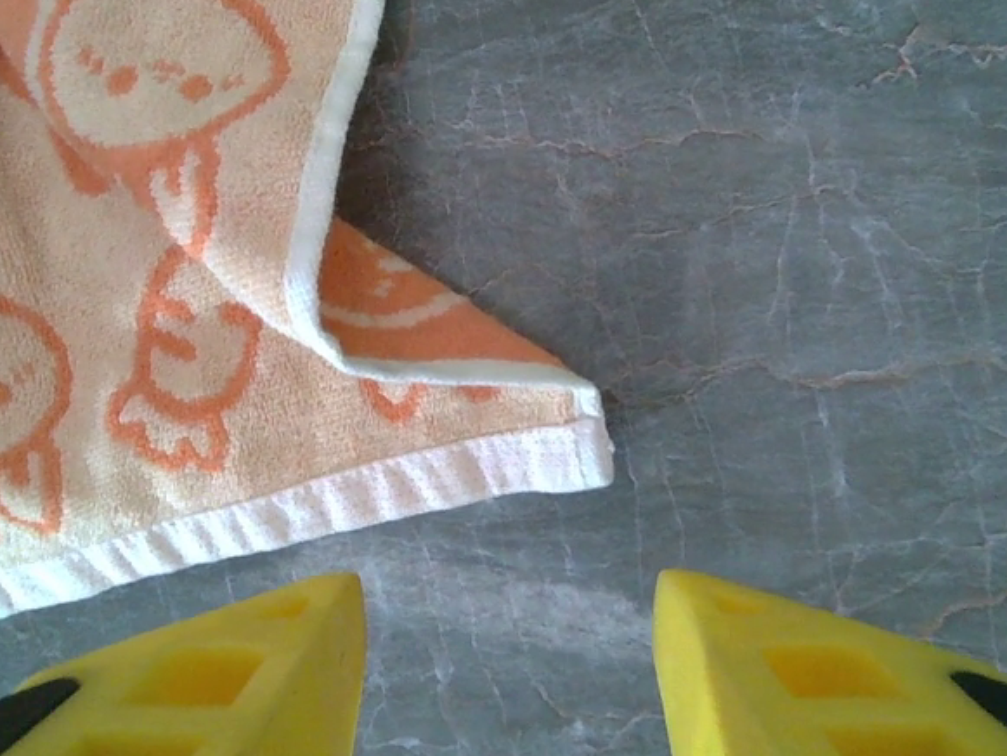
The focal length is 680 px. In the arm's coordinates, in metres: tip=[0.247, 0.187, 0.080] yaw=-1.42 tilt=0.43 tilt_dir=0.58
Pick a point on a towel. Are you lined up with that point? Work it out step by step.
Towel: at (136, 337)
Where the gripper would land: (561, 485)
Gap right in the image ~ -0.105 m
Gap up in the image ~ 0.033 m
Image right, in the arm's axes = (cos(yaw), sin(yaw)) = (cos(-1.42), sin(-1.42)) = (0.150, -0.989)
Image up, in the arm's axes = (-sin(yaw), cos(yaw)) = (0.989, 0.150)
Move = gap right * image right + gap up * image up = -0.105 * (0.150, -0.989) + 0.033 * (0.989, 0.150) = (0.017, 0.109) m
Goal = tip + move = (0.247, 0.187) + (0.017, 0.109) = (0.264, 0.296) m
Length of the move = sqrt(0.017**2 + 0.109**2) = 0.110 m
Lined up (within 0.02 m)? 0.110 >= 0.02, so no
